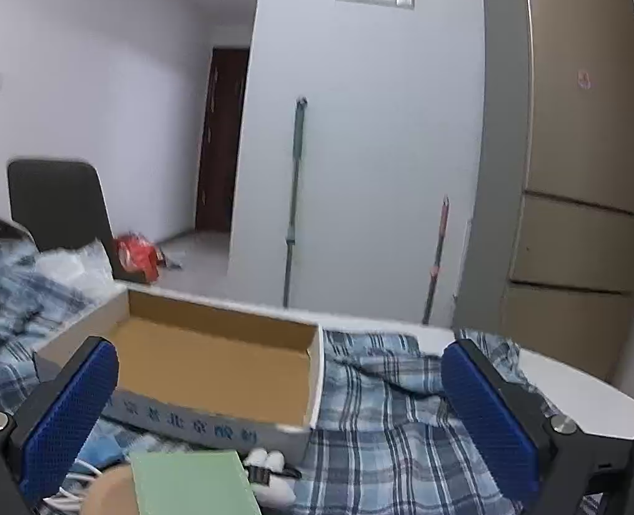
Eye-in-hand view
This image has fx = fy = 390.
Is pixel (x=47, y=37) nearer the camera than pixel (x=88, y=78) is? True or false?
Answer: True.
How much distance separates the camera from pixel (x=165, y=158) (meters)?
Answer: 3.37
Estimate the camera's range to pixel (x=481, y=110). [meters]
Answer: 1.35
Give the depth of pixel (x=436, y=137) relative to the camera. [meters]
Answer: 1.40
Give me the range from the camera to pixel (x=445, y=283). [meters]
Answer: 1.51
How far away does pixel (x=412, y=263) sit from the point where this was shot (meters)?
Answer: 1.51
